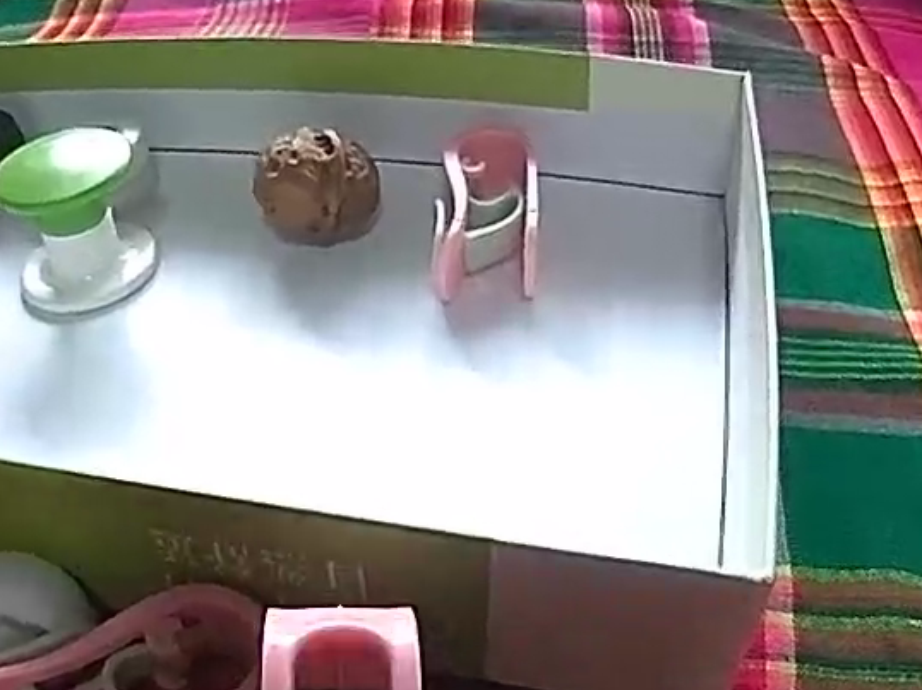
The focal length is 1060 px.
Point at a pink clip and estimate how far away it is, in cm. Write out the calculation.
Pixel: (484, 221)
Edge pixels: (436, 213), (539, 217)
Size in the image = √((539 - 436)² + (217 - 213)²) = 103 px
True size ≈ 2.3 cm
Depth = focal length × true size / size in the image = 1060 × 2.3 / 103 = 23.7 cm
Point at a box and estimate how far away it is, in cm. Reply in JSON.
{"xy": [550, 476], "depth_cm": 18.9}
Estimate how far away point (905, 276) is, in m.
0.22
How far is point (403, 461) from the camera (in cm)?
19.5
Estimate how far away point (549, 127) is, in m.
0.24
